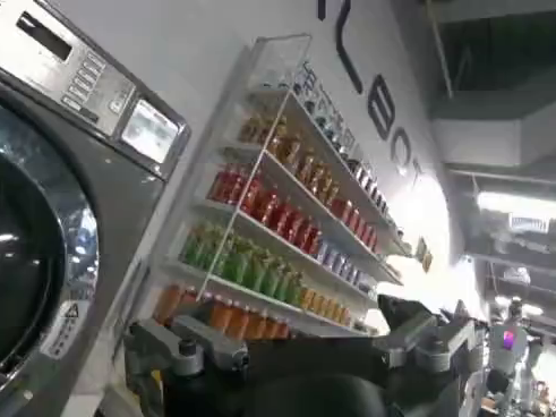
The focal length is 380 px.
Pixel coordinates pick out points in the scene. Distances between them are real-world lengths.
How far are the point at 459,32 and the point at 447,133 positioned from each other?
1198 mm

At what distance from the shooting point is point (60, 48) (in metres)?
0.577

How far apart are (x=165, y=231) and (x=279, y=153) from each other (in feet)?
2.419

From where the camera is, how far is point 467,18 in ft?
11.372

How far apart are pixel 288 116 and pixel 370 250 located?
1.492 meters

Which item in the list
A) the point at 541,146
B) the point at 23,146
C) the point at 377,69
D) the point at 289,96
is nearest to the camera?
the point at 23,146

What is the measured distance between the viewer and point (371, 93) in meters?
3.315

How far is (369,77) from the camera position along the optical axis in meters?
3.220

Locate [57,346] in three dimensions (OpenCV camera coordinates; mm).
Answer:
(-387, 241, 650)

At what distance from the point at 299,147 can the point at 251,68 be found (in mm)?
511

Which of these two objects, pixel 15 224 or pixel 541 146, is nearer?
pixel 15 224

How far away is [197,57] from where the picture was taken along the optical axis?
6.210 feet

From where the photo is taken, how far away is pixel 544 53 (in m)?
4.107

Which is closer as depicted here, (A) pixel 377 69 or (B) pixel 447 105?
(A) pixel 377 69

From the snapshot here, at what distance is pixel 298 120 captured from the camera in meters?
2.039

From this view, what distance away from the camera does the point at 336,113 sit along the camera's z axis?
2872 millimetres

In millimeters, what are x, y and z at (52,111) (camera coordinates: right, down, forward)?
(-351, -151, 586)

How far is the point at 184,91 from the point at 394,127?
8.541 feet

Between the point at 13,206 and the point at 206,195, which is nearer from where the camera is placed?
the point at 13,206

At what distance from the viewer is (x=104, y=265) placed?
713 millimetres

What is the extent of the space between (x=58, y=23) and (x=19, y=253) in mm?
372

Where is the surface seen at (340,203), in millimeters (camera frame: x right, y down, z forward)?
(425, -34, 2562)

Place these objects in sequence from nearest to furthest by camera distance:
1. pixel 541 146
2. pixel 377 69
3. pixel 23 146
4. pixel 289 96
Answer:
pixel 23 146, pixel 289 96, pixel 377 69, pixel 541 146
